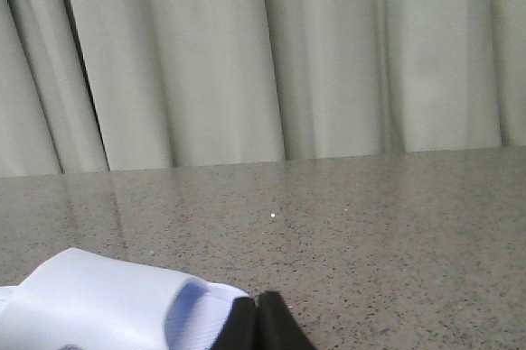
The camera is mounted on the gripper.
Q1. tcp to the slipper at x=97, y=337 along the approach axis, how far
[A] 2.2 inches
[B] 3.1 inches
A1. B

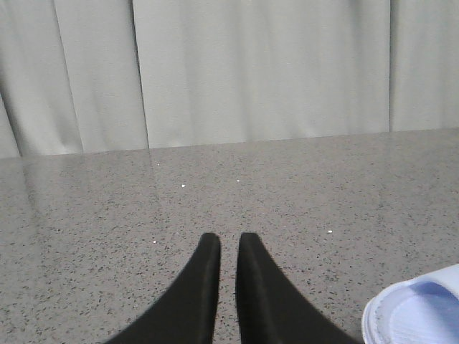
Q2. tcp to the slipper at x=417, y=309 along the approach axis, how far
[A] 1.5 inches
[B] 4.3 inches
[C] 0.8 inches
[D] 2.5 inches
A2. D

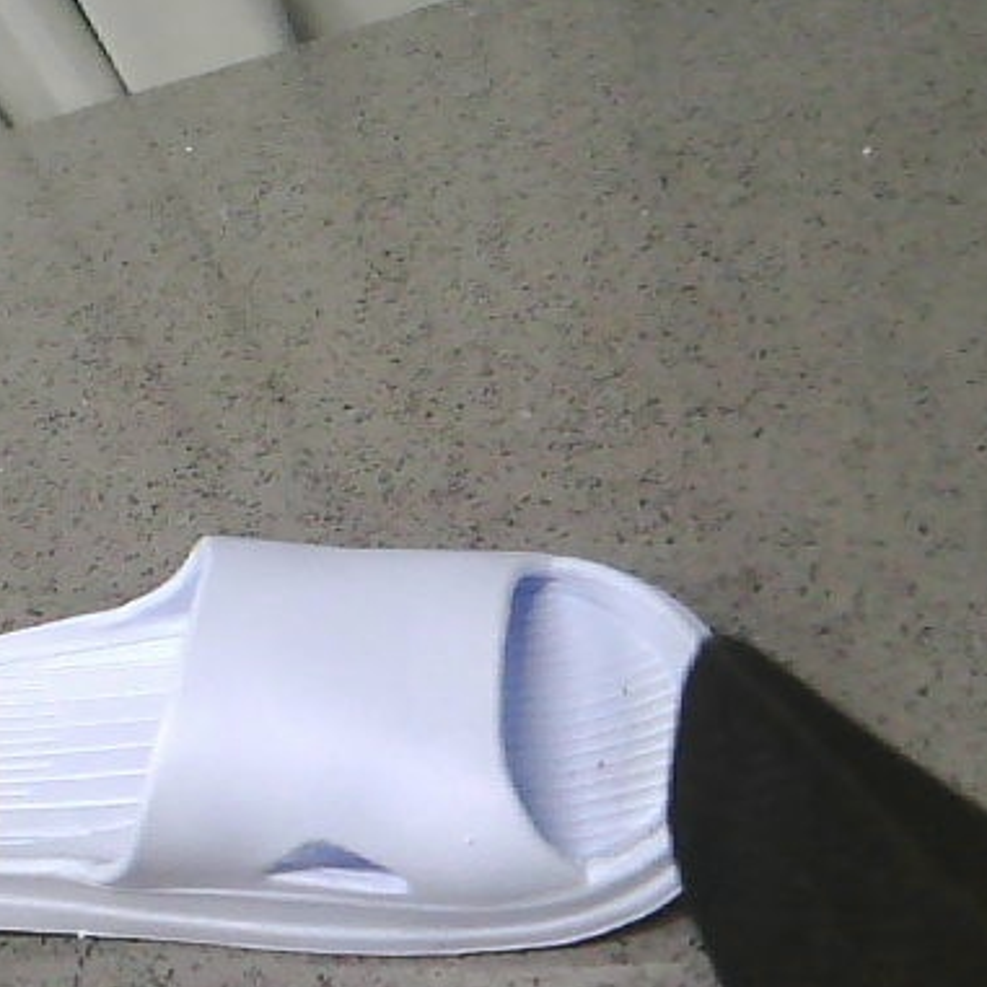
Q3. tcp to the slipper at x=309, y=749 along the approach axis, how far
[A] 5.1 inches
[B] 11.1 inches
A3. A

